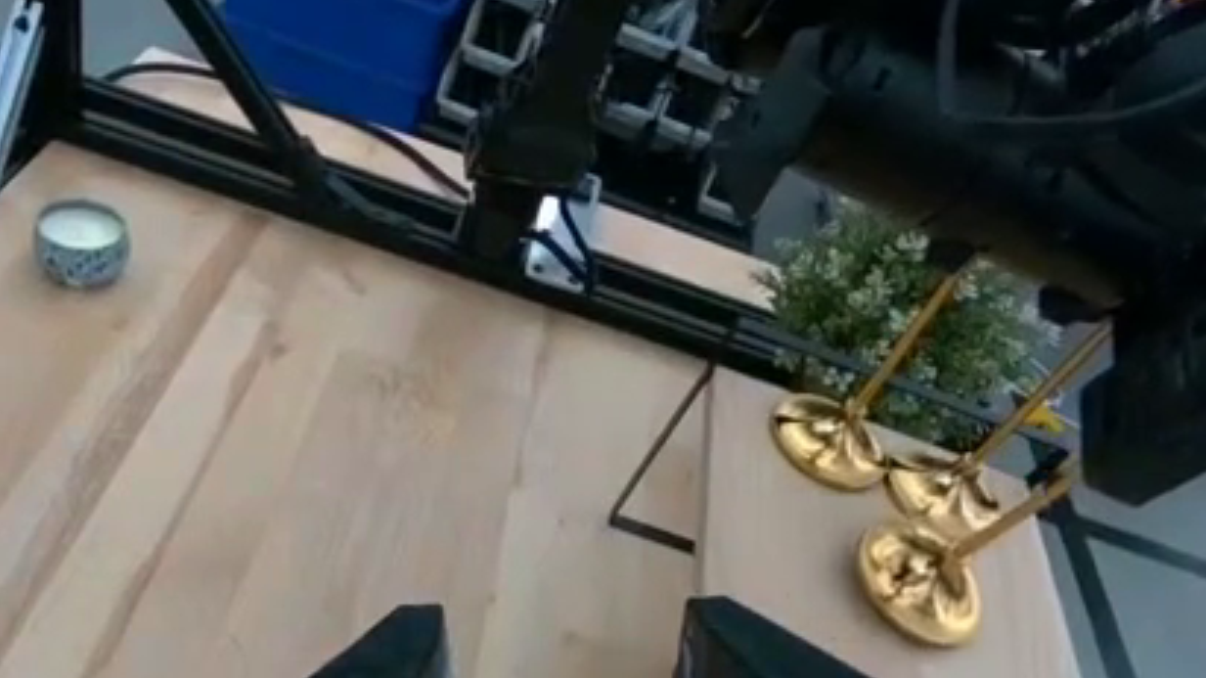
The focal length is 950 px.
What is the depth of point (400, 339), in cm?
71.5
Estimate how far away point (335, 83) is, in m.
2.343
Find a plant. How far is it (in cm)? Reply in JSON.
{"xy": [849, 283], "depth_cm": 61.8}
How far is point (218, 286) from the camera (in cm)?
70.0
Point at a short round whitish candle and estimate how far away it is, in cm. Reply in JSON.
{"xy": [80, 227], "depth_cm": 64.8}
